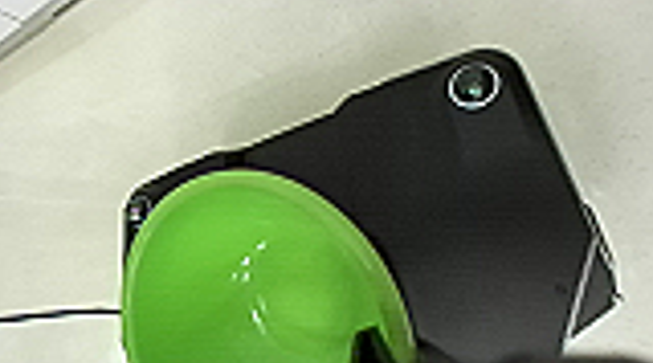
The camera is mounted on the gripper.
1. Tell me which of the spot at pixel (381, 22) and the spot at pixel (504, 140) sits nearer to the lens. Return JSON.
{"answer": "spot at pixel (504, 140)"}
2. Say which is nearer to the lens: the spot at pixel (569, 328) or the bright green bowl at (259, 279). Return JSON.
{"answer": "bright green bowl at (259, 279)"}
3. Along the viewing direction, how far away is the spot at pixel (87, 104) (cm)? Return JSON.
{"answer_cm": 106.0}
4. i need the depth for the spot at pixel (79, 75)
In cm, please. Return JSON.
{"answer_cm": 107.3}
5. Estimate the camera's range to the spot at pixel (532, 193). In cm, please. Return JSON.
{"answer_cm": 38.3}
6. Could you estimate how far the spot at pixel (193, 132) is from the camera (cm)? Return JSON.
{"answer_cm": 91.5}
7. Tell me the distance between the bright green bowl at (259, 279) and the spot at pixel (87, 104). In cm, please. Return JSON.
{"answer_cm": 113.4}
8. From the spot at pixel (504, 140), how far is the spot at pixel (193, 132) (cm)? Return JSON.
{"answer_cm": 73.4}
